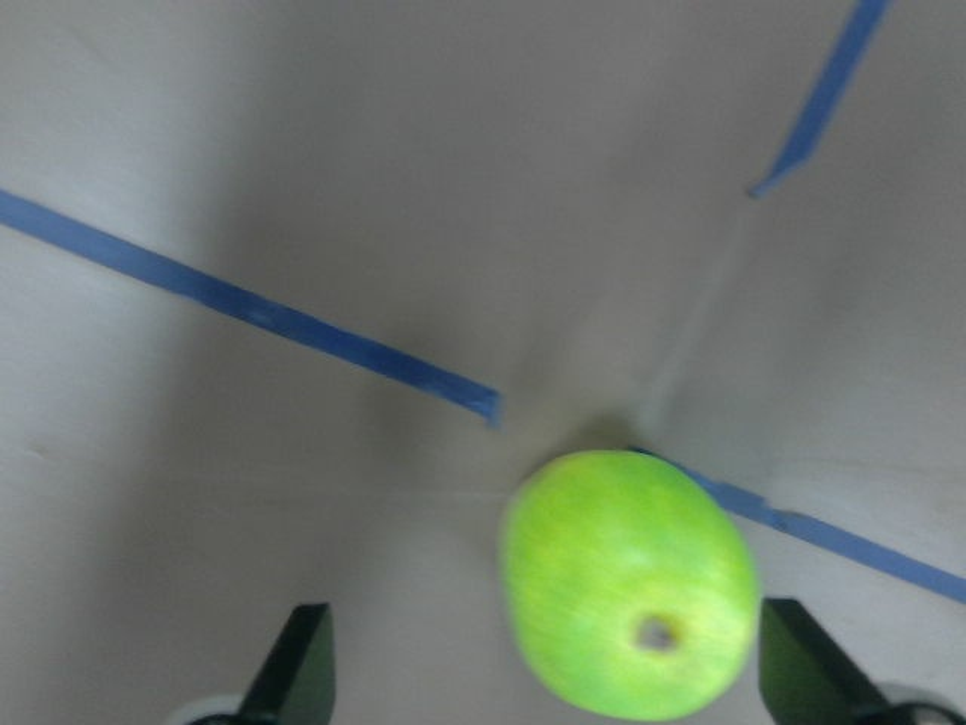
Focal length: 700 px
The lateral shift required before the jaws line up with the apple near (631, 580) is 27 mm right.
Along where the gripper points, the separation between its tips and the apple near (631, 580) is 31 mm.
